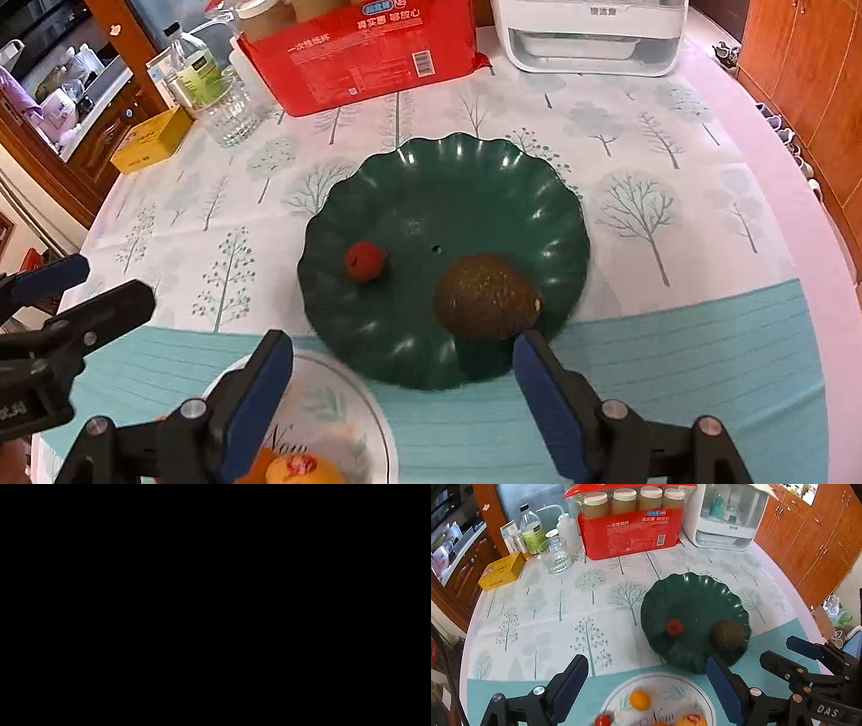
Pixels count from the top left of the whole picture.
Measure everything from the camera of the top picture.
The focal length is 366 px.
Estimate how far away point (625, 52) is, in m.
0.37
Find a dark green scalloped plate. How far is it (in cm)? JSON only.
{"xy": [460, 167], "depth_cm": 34.2}
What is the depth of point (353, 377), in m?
0.27
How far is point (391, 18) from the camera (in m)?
0.36
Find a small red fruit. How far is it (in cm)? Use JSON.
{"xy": [364, 261], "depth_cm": 29.0}
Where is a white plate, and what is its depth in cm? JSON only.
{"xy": [353, 400], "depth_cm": 25.9}
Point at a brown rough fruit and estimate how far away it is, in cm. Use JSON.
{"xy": [487, 297], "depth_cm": 22.1}
